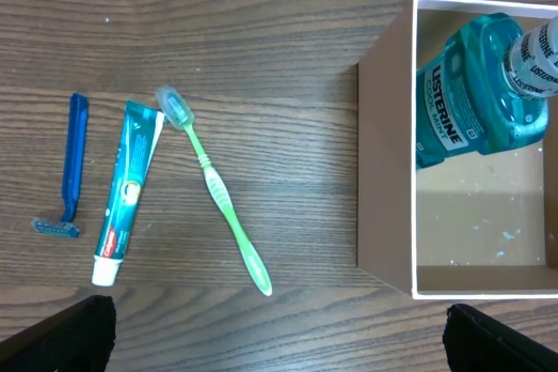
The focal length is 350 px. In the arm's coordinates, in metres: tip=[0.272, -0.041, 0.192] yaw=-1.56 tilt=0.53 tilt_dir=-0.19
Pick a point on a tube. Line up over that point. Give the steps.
Tube: pixel (143, 119)
Going straight down, the gripper lands at: (251, 248)
Offset right in the picture ≈ -0.087 m
Offset up in the picture ≈ 0.103 m
Picture right, in the arm's axes = (cos(yaw), sin(yaw)) = (cos(-1.56), sin(-1.56)) = (0.011, -1.000)
Picture up, in the arm's axes = (-sin(yaw), cos(yaw)) = (1.000, 0.011)
Move = offset right × picture right + offset up × picture up = -0.087 × (0.011, -1.000) + 0.103 × (1.000, 0.011) = (0.102, 0.088) m
New position = tip + move = (0.272, -0.041) + (0.102, 0.088) = (0.374, 0.047) m
Distance to move = √(0.102² + 0.088²) = 0.135 m
Already lined up (within 0.02 m)? 0.135 ≥ 0.02, so no
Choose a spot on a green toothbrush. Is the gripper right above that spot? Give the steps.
Green toothbrush: pixel (178, 113)
Going straight down, the gripper lands at: (251, 248)
Offset right in the picture ≈ -0.058 m
Offset up in the picture ≈ 0.107 m
Picture right, in the arm's axes = (cos(yaw), sin(yaw)) = (cos(-1.56), sin(-1.56)) = (0.011, -1.000)
Picture up, in the arm's axes = (-sin(yaw), cos(yaw)) = (1.000, 0.011)
Move = offset right × picture right + offset up × picture up = -0.058 × (0.011, -1.000) + 0.107 × (1.000, 0.011) = (0.106, 0.059) m
New position = tip + move = (0.272, -0.041) + (0.106, 0.059) = (0.378, 0.018) m
Distance to move = √(0.106² + 0.059²) = 0.121 m
Lined up (within 0.02 m)? 0.121 ≥ 0.02, so no
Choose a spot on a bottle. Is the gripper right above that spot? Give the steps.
Bottle: pixel (501, 68)
Going straight down, the gripper lands at: (251, 248)
Offset right in the picture ≈ 0.126 m
Offset up in the picture ≈ 0.105 m
Picture right, in the arm's axes = (cos(yaw), sin(yaw)) = (cos(-1.56), sin(-1.56)) = (0.011, -1.000)
Picture up, in the arm's axes = (-sin(yaw), cos(yaw)) = (1.000, 0.011)
Move = offset right × picture right + offset up × picture up = 0.126 × (0.011, -1.000) + 0.105 × (1.000, 0.011) = (0.106, -0.125) m
New position = tip + move = (0.272, -0.041) + (0.106, -0.125) = (0.378, -0.166) m
Distance to move = √(0.106² + (-0.125)²) = 0.164 m
Lined up (within 0.02 m)? 0.164 ≥ 0.02, so no
